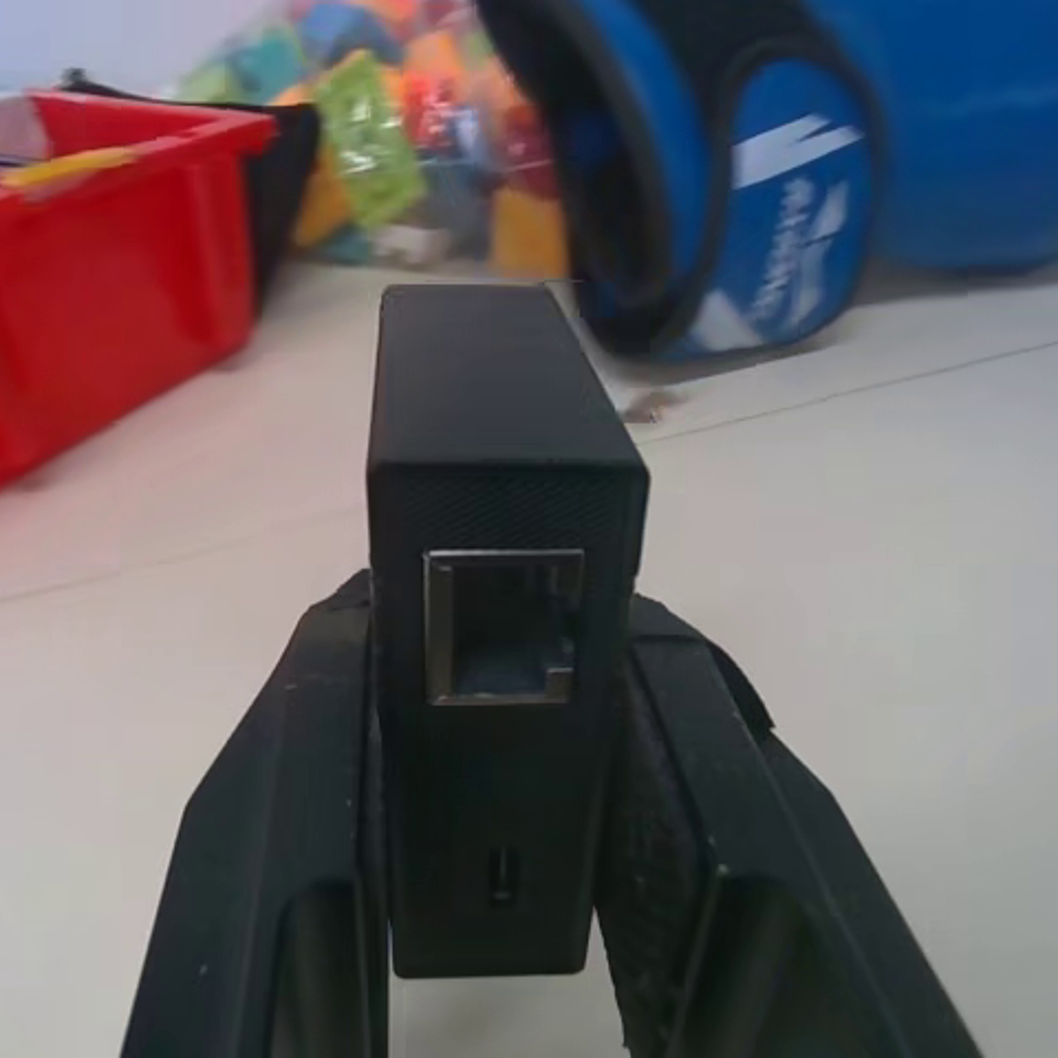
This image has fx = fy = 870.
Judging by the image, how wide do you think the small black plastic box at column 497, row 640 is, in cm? 1.9 centimetres
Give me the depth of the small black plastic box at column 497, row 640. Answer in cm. 6.8 centimetres
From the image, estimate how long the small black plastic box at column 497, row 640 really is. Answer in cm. 7.1 centimetres
